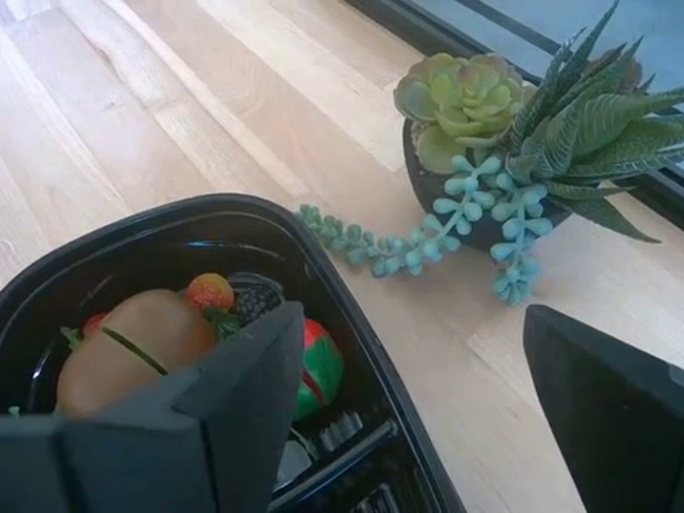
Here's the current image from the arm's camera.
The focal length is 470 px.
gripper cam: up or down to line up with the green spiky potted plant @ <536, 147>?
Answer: Up.
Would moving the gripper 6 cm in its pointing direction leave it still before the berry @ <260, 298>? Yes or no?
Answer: Yes.
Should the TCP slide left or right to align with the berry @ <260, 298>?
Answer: Left.
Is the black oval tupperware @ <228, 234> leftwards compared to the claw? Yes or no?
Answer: Yes.
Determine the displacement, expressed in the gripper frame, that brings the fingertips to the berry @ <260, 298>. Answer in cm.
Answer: Left: 6.9 cm; down: 4.8 cm; forward: 11.7 cm.
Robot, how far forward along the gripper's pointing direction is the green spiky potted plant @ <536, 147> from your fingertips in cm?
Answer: Around 9.6 cm.
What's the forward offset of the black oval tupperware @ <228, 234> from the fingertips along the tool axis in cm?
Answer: Around 12.7 cm.
